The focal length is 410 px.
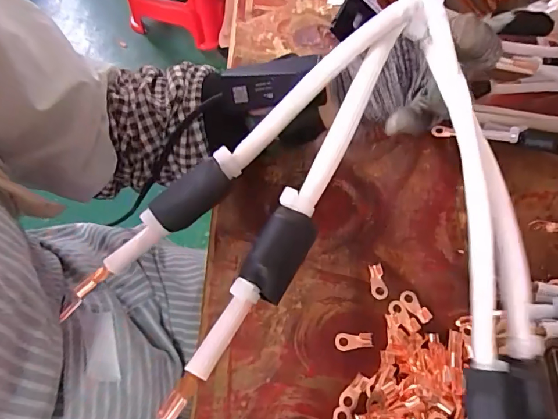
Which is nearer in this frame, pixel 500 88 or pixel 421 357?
pixel 421 357

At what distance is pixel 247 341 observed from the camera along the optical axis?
11.17 inches

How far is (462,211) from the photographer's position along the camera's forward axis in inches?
13.12

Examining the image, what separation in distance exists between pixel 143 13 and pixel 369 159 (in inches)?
51.43

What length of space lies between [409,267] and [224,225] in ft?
0.477

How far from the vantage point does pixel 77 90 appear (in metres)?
0.263

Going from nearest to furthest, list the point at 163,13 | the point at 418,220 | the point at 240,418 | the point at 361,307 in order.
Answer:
the point at 240,418 < the point at 361,307 < the point at 418,220 < the point at 163,13

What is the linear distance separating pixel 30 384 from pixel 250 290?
182 mm

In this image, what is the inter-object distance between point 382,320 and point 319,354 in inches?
1.98

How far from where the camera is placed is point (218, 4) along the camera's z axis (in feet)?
4.254

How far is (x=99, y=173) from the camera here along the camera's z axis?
1.005 ft

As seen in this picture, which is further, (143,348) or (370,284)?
(143,348)

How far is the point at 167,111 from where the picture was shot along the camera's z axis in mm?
300

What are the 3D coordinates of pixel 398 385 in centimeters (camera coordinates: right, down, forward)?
(7.7, 11.3, 26.4)

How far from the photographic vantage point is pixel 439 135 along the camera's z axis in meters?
0.355

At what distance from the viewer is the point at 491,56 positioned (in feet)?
0.680

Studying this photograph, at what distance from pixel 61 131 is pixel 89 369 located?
0.184 meters

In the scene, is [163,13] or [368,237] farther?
[163,13]

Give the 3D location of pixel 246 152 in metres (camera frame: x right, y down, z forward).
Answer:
(-0.013, -0.023, 0.165)

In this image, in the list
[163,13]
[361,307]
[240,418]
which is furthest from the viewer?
[163,13]

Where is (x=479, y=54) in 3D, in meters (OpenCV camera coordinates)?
(0.093, -0.072, 0.192)

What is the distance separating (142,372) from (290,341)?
144mm

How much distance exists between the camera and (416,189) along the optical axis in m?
0.343
